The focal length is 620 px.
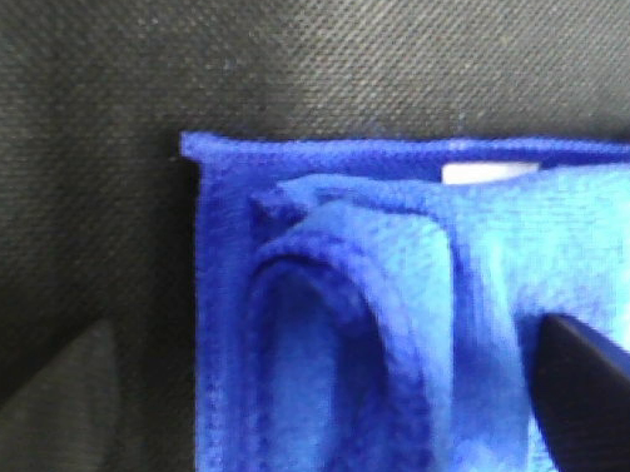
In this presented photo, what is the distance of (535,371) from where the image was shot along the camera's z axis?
115 millimetres

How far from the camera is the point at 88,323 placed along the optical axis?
0.380 feet

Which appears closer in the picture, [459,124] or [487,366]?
[487,366]

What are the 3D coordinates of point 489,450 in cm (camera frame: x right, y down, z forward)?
(3.0, 3.7, 10.9)

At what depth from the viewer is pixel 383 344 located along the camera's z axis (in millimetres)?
98

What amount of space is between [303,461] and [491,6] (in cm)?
10.0

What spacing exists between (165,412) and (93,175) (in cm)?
4.8

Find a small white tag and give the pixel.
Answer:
(491, 174)

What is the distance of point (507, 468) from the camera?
0.110 metres

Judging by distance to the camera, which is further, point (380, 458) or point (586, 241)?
point (586, 241)

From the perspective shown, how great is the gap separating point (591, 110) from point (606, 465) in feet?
0.288

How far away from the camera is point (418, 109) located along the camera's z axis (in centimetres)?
13.1

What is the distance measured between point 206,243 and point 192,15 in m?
0.042

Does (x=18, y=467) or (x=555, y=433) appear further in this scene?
(x=555, y=433)

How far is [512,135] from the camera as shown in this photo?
0.463 feet

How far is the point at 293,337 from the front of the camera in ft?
0.345

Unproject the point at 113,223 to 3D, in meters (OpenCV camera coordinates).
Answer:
(-0.037, -0.002, 0.114)

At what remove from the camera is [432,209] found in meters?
0.112
